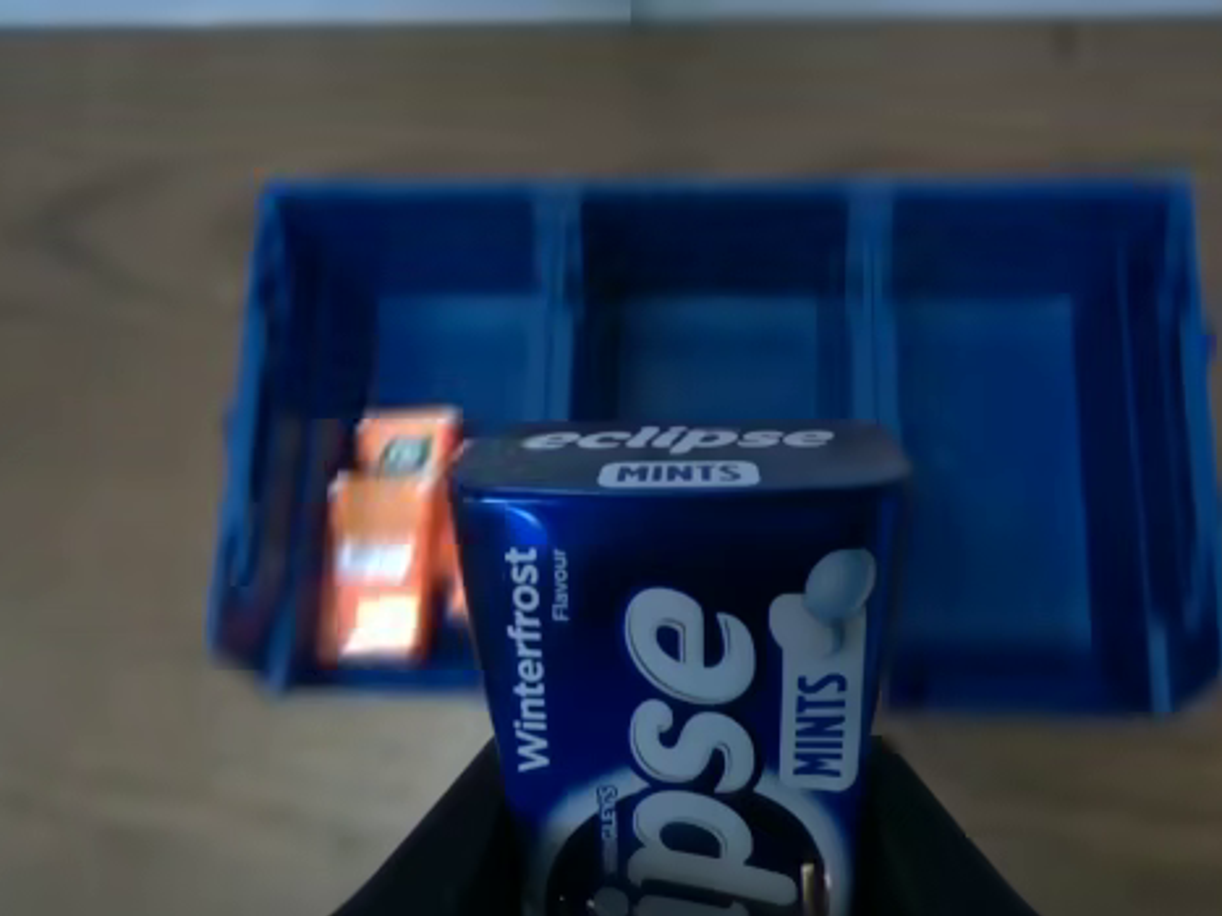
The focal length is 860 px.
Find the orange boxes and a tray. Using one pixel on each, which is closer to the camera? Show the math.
Orange boxes: at (388, 535), depth ~ 29.9 cm
Tray: at (1186, 422), depth ~ 25.3 cm
Depths: 25.3 < 29.9
Closer to the camera: tray
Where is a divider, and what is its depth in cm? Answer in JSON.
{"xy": [563, 344], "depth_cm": 26.0}
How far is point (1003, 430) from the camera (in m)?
0.33
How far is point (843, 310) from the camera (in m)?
0.26
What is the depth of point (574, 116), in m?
0.37
